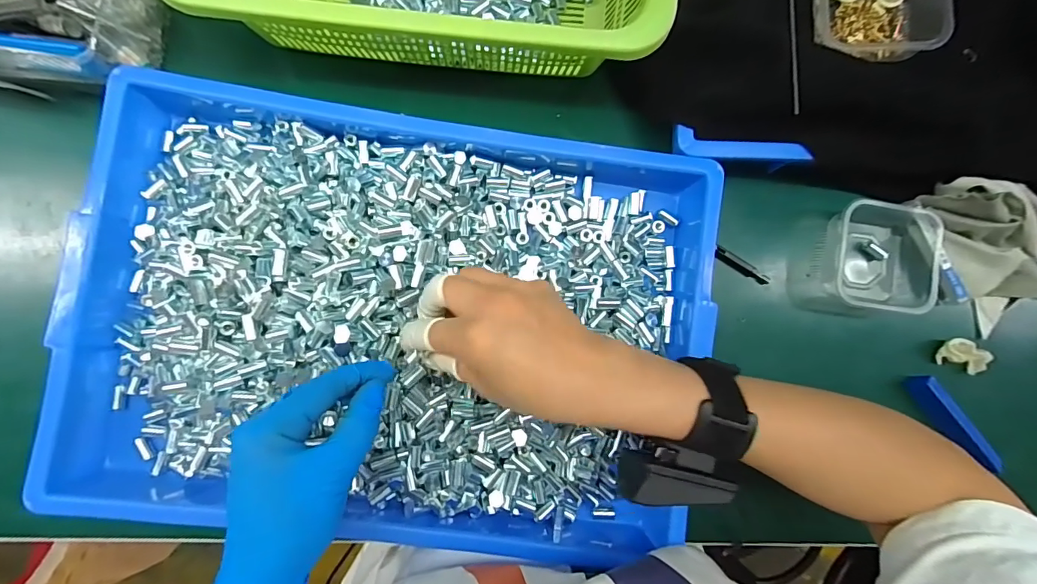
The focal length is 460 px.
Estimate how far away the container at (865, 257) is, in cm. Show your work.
Opposite edges: (787, 257), (940, 257)
Real size ≈ 12.5 cm
Apparent size = 940 − 787 = 153 px
Depth = focal length × real size ÷ apparent size = 460 × 12.5 ÷ 153 = 37.6 cm
